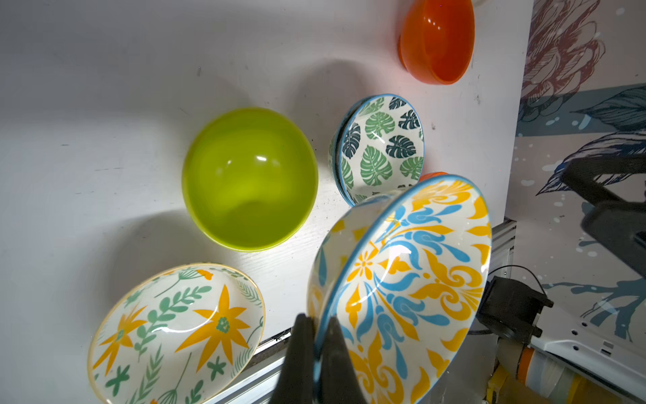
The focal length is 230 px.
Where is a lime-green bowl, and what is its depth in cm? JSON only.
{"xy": [249, 179], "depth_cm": 22.6}
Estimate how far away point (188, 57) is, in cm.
19.2
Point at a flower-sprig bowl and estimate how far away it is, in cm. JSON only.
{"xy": [175, 335], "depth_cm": 21.6}
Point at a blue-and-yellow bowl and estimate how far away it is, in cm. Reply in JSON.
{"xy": [413, 280], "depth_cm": 15.8}
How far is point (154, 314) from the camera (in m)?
0.20
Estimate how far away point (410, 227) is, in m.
0.15
